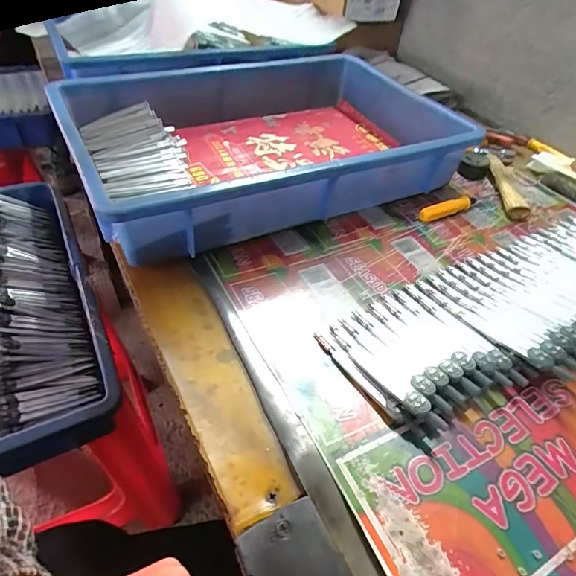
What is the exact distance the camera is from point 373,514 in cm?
25.0

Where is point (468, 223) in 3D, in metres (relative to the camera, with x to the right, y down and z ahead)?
(0.207, -0.074, 0.475)

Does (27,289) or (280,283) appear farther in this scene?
(27,289)

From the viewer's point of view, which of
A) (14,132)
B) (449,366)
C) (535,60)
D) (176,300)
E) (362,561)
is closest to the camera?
(362,561)

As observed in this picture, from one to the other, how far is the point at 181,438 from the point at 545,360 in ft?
2.68

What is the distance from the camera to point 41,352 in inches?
17.66

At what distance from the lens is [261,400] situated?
29.6 centimetres

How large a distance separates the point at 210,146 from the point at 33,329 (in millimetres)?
303

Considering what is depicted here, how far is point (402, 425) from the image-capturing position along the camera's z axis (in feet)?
0.96

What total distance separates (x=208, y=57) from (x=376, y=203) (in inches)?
14.16

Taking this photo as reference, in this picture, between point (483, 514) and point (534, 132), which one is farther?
point (534, 132)

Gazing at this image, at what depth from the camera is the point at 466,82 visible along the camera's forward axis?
676mm

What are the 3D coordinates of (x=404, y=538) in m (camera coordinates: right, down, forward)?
(0.068, 0.147, 0.243)

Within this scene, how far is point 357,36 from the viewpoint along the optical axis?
2.264ft

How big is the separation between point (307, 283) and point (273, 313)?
54mm

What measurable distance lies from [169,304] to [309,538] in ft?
0.70

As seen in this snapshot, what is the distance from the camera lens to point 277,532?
0.23 metres

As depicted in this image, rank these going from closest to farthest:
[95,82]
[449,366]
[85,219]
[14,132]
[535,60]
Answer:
[449,366] < [95,82] < [535,60] < [14,132] < [85,219]

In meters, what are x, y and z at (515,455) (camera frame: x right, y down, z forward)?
(0.158, 0.116, 0.287)

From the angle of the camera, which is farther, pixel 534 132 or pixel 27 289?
pixel 534 132

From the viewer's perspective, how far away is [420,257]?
42.8 centimetres

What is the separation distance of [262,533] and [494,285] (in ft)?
0.96

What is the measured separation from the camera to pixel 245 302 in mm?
363
